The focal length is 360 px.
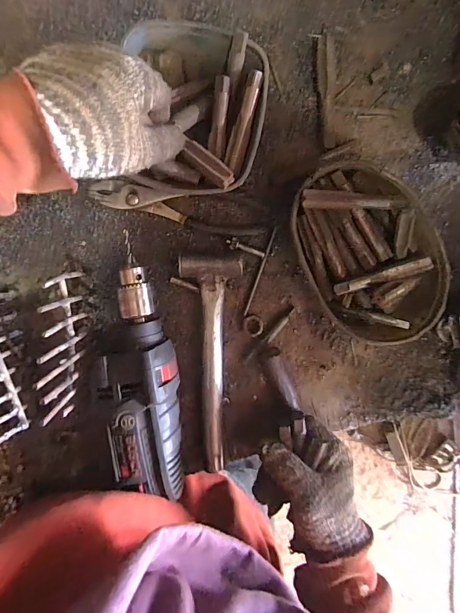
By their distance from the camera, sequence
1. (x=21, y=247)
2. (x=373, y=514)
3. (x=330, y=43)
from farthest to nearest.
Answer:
(x=373, y=514), (x=21, y=247), (x=330, y=43)

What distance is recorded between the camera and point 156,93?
26.1 centimetres

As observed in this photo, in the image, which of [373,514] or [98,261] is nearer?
[98,261]

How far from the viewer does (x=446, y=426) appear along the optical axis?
4.406 feet

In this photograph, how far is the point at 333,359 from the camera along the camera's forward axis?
0.44m

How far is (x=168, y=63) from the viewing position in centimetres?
33.6

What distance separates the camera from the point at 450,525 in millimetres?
1394

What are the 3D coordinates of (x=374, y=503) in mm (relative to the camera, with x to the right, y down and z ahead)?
(500, 657, 1366)

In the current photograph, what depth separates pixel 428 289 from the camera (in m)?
0.38

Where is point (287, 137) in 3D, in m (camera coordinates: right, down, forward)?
(0.066, -0.198, 0.387)

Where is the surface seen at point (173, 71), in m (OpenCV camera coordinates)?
(-0.059, -0.247, 0.341)

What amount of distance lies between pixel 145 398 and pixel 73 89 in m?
0.28

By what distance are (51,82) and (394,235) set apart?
33.1 centimetres

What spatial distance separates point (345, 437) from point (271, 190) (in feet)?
3.85

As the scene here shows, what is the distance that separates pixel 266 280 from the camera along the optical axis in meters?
0.42

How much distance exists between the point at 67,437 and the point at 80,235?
0.760ft

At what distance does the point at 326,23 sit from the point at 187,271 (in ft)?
1.04

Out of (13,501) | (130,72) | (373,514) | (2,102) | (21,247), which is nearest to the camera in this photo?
(2,102)

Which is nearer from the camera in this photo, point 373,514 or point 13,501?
point 13,501

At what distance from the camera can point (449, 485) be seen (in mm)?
1353

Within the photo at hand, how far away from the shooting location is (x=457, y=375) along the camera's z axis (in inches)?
16.51

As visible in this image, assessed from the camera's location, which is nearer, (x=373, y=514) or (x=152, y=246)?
(x=152, y=246)
